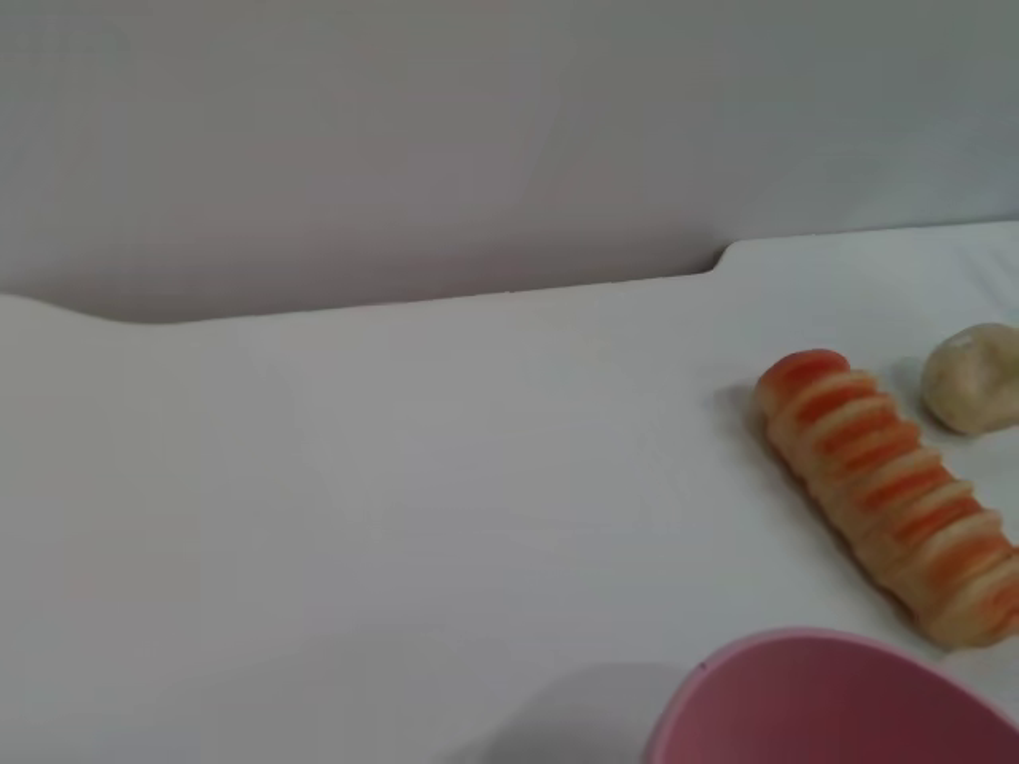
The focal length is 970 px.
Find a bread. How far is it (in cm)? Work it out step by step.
Pixel: (890, 468)
Opposite edges: (846, 543), (941, 459)
Size in pixels = √((941 - 846)² + (543 - 459)²) = 127 px
True size ≈ 5.4 cm
Distance from the camera = focal length × true size / size in pixels = 970 × 5.4 / 127 = 41.2 cm
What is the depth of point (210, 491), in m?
0.311
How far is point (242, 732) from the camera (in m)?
0.259
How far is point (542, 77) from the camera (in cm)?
39.6
